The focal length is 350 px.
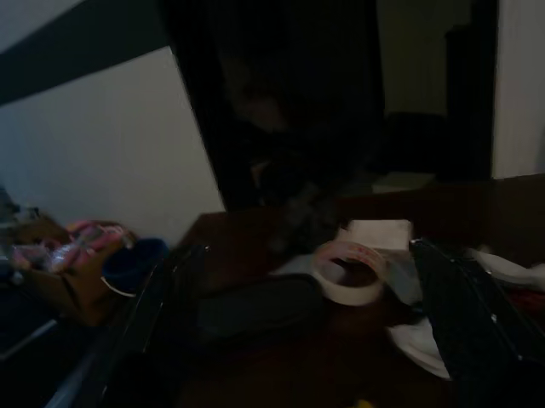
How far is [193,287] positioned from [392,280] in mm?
333

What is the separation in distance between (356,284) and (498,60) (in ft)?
1.937

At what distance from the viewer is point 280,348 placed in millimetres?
359

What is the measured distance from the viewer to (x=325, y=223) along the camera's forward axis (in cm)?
51.1

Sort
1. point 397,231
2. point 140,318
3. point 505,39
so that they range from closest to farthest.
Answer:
point 140,318, point 397,231, point 505,39

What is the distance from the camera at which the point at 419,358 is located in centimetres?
30.7

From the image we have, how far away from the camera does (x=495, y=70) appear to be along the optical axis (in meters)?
0.697

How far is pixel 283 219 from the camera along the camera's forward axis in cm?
48.7

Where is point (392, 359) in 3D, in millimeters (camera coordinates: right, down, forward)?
(109, 148, 320)

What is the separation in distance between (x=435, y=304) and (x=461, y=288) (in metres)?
0.015

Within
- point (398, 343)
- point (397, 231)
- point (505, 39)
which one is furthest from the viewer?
point (505, 39)

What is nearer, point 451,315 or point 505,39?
point 451,315

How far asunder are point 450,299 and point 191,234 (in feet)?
2.034

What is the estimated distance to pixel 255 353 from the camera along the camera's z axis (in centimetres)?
36.1

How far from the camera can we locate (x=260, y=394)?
31.3 centimetres

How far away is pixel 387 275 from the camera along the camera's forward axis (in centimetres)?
39.5

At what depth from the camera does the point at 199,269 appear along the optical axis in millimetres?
100

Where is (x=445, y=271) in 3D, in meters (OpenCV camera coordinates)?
(0.044, 0.018, 0.088)

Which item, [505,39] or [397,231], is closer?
[397,231]

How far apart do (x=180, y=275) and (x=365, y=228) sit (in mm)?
447

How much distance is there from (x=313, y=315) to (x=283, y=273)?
0.270 ft

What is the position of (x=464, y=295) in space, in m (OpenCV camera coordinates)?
(0.044, 0.022, 0.080)
